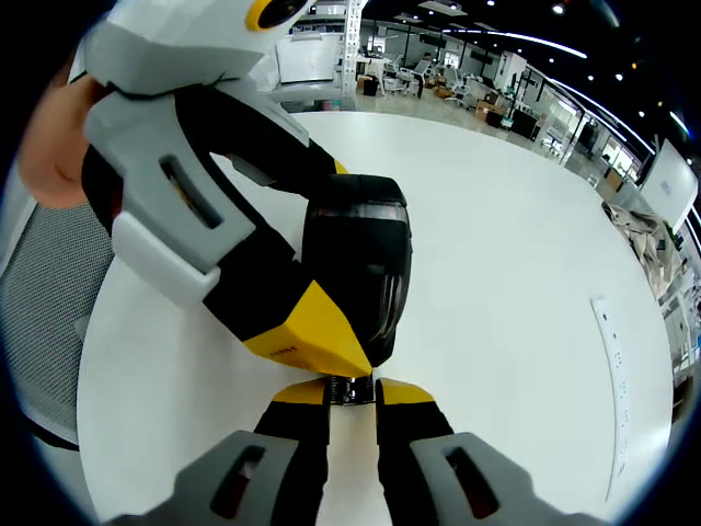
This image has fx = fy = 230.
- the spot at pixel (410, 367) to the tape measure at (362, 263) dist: 3.4 inches.
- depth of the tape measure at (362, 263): 3.1 inches.
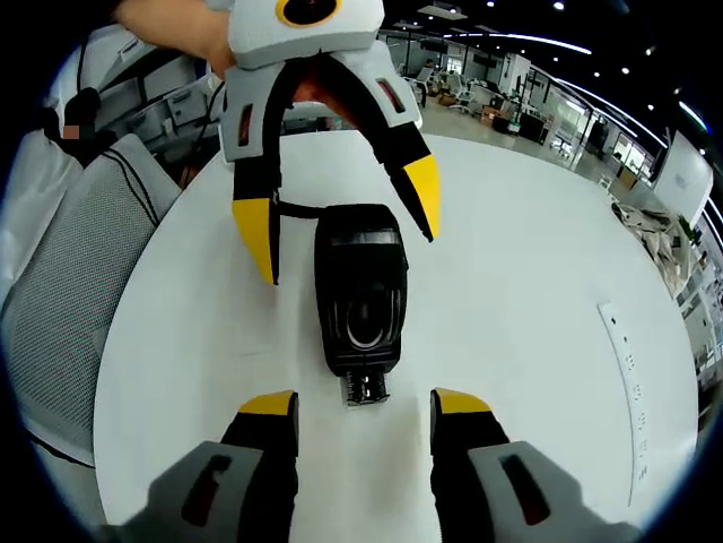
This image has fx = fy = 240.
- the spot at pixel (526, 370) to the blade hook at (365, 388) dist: 5.1 inches.
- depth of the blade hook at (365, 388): 5.0 inches.
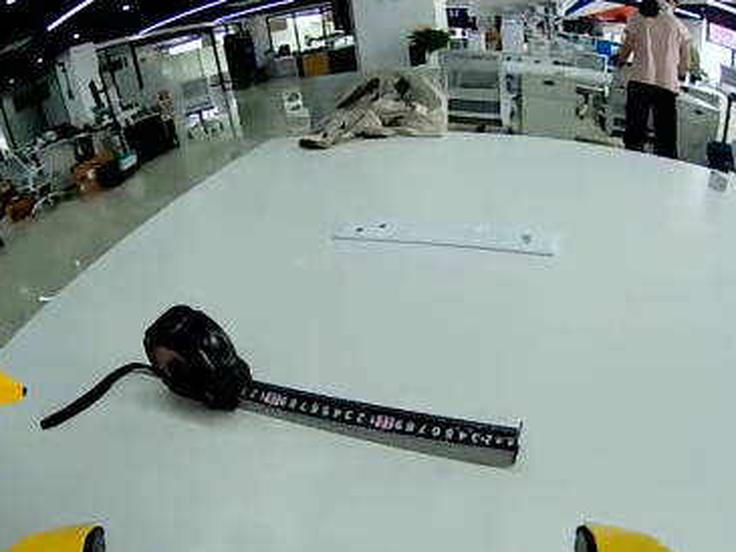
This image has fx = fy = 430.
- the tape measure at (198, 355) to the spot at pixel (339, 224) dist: 14.1 inches.
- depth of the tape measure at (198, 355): 12.5 inches.
